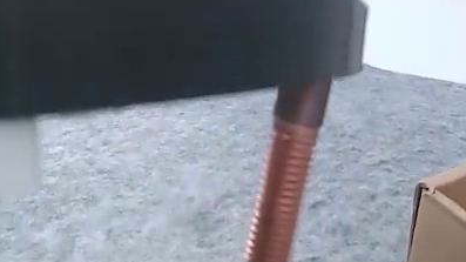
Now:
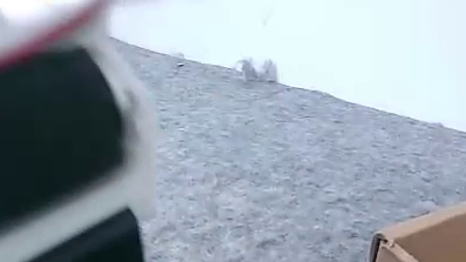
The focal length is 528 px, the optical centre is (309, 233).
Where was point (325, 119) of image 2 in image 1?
[364, 88]
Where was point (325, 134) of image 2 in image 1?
[365, 103]
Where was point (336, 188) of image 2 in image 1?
[378, 152]
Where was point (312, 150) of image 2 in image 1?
[353, 119]
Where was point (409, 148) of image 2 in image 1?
[447, 110]
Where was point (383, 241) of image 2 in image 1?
[424, 189]
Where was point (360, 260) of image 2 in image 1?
[405, 214]
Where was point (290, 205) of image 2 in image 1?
[336, 169]
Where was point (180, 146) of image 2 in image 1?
[229, 122]
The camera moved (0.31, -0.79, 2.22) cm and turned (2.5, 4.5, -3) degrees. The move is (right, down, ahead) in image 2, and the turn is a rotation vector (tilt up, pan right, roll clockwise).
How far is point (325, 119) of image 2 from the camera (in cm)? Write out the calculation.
Same point in image 1: (364, 88)
Lens distortion: small
Without the rotation = (364, 88) rotated by (-2.5, -4.5, 3) degrees = (329, 115)
Shift in x = 329 − 325 = 4 px, too small to triangulate
Depth ≈ 40.2 cm
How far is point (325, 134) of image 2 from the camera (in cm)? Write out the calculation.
Same point in image 1: (365, 103)
Lens distortion: small
Without the rotation = (365, 103) rotated by (-2.5, -4.5, 3) degrees = (329, 130)
Shift in x = 329 − 325 = 4 px, too small to triangulate
Depth ≈ 37.2 cm
